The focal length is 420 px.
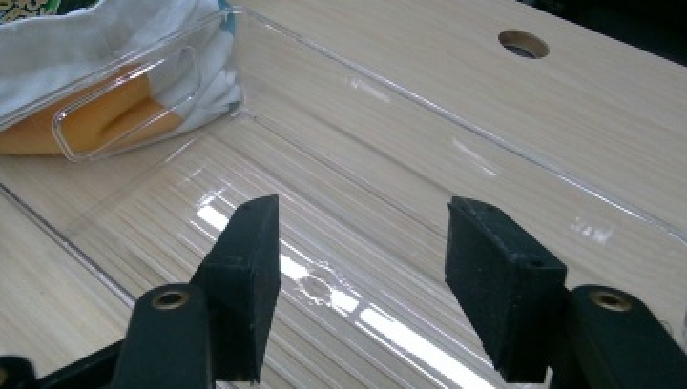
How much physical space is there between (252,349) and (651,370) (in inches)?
2.35

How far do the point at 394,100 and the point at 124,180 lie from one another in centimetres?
20.1

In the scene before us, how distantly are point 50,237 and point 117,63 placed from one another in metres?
0.10

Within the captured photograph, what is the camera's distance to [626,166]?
314mm

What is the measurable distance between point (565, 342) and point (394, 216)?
0.18 metres

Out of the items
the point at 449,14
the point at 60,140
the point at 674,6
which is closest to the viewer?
the point at 60,140

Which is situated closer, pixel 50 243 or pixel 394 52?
pixel 50 243

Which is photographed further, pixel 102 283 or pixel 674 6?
pixel 674 6

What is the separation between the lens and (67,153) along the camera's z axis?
0.24 m

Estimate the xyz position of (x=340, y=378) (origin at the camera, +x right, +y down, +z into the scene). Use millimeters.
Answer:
(-1, 86, 192)

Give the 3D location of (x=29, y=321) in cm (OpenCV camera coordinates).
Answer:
(-14.9, 6.0, 18.9)

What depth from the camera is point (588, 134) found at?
13.06 inches

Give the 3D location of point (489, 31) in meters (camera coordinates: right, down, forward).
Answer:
(0.143, -0.160, 0.414)

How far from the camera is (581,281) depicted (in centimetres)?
24.4

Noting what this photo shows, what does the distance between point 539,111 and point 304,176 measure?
0.21 meters

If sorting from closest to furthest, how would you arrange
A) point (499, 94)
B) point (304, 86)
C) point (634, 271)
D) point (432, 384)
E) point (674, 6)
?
1. point (432, 384)
2. point (634, 271)
3. point (304, 86)
4. point (499, 94)
5. point (674, 6)

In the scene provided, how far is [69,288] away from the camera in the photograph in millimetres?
201

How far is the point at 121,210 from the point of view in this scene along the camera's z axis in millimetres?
233

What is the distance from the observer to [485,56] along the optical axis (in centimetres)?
38.4

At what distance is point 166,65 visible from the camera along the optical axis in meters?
0.23

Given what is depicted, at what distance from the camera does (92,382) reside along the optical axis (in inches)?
2.47

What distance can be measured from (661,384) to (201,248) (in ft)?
0.69

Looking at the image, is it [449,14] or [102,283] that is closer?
[102,283]
